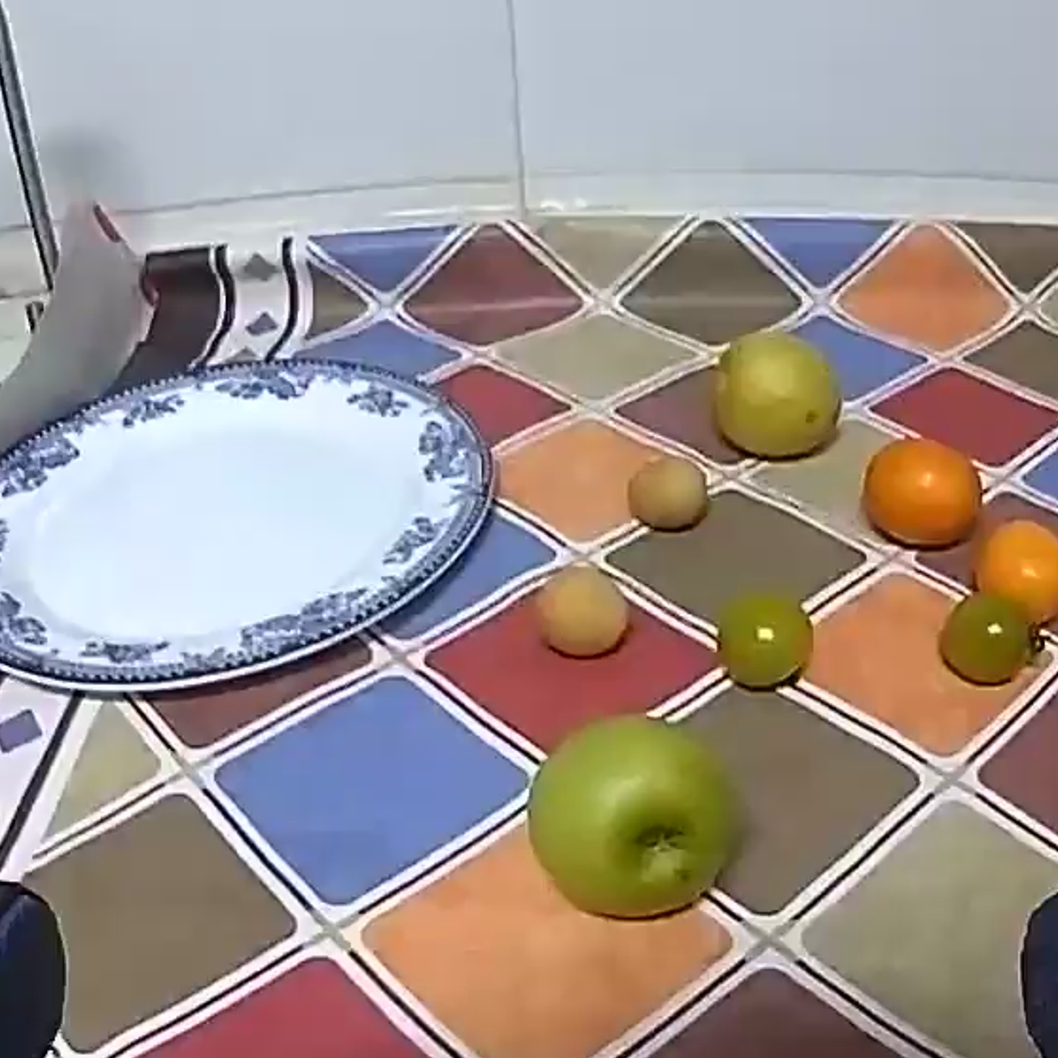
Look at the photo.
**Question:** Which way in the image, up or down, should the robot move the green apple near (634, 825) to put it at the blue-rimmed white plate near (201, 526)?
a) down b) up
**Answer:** b)

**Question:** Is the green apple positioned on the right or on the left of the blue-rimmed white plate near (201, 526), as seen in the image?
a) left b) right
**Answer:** b)

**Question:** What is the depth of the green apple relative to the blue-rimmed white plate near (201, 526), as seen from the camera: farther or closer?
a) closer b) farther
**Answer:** a)

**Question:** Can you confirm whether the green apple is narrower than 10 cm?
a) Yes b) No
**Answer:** a)

